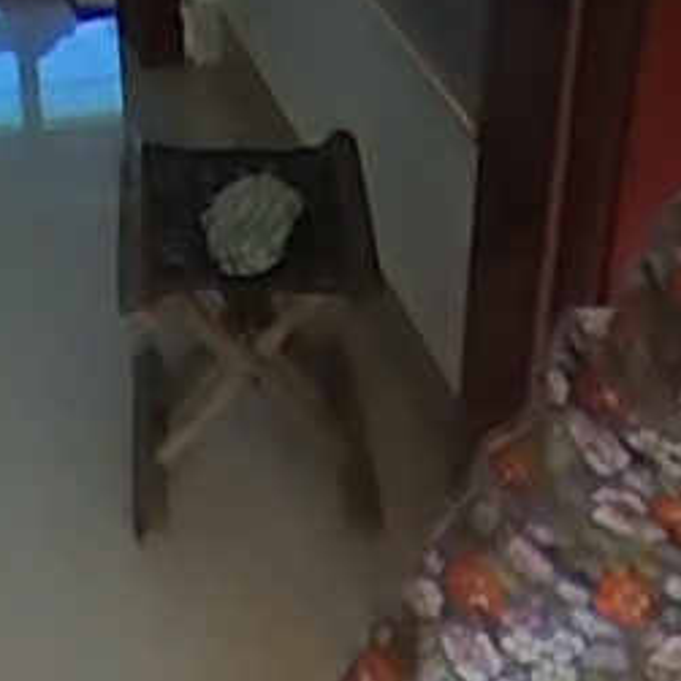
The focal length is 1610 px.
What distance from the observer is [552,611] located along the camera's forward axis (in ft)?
1.415

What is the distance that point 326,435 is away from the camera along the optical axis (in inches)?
70.36

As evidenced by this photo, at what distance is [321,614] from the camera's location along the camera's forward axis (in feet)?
5.894

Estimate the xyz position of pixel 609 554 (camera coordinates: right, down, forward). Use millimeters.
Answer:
(70, 56, 423)

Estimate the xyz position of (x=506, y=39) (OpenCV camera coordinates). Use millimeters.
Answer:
(132, -242, 1298)

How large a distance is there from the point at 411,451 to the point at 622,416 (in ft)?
4.532

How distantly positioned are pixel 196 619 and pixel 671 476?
138.2 centimetres

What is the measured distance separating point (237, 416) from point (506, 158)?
1.795ft

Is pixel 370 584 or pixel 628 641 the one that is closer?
pixel 628 641

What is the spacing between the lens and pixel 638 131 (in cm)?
103.8

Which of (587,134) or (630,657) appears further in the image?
(587,134)

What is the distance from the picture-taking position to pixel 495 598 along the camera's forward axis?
43.5 centimetres

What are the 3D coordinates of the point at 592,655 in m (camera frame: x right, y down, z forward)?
(0.068, 0.085, 0.439)

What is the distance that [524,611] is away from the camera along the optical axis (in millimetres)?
433

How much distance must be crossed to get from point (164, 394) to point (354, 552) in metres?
0.292

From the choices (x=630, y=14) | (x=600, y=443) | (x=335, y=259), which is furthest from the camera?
(x=335, y=259)

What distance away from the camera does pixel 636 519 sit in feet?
1.394

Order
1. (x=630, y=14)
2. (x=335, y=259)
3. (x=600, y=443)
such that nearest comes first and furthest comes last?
(x=600, y=443), (x=630, y=14), (x=335, y=259)

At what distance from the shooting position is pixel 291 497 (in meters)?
1.789

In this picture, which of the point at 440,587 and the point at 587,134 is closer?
the point at 440,587

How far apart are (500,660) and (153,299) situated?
47.56 inches

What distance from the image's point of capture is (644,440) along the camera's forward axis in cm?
42.6

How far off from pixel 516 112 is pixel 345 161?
0.490m
